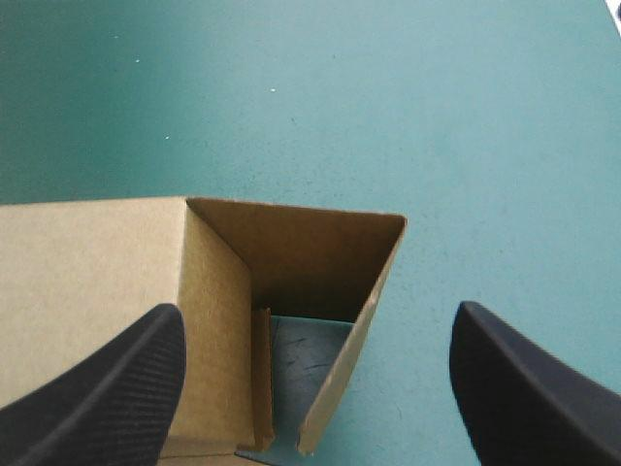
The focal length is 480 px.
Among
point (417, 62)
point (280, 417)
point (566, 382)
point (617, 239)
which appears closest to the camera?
point (566, 382)

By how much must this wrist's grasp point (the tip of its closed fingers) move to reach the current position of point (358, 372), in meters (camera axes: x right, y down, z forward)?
(0.037, 0.093, 0.249)

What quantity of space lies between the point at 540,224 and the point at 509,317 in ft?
0.305

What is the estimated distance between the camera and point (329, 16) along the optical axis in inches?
20.68

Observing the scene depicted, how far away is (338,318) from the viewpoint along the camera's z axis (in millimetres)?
377

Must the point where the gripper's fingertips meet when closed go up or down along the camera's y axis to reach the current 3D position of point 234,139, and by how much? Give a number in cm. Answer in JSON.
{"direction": "up", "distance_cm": 9.9}

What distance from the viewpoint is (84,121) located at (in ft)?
1.491

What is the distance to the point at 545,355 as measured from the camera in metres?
0.092

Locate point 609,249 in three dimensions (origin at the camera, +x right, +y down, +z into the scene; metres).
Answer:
(0.262, 0.035, 0.422)

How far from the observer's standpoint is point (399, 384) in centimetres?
36.9

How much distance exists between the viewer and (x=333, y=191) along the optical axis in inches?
17.11

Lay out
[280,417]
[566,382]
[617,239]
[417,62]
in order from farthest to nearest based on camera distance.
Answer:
[417,62] > [617,239] > [280,417] > [566,382]

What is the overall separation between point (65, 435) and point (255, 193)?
36.7 centimetres

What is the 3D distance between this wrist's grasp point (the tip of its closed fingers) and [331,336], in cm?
27.0

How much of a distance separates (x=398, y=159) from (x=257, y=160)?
0.132 metres

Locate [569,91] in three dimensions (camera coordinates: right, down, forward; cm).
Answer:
(26.6, -12.1, 49.4)

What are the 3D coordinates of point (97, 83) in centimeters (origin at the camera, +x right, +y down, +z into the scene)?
(-20.7, -12.5, 47.4)

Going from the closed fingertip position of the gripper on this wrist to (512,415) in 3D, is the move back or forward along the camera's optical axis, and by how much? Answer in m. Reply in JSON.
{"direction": "back", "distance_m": 0.033}

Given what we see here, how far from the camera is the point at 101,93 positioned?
1.538 ft

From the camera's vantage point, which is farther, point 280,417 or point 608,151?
point 608,151

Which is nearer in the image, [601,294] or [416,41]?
[601,294]

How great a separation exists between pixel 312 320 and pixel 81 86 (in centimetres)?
31.8

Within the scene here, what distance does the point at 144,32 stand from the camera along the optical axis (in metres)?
0.504

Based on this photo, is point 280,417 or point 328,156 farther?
point 328,156

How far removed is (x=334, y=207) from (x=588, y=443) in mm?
365

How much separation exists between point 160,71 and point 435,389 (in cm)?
38.7

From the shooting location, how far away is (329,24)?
52.0cm
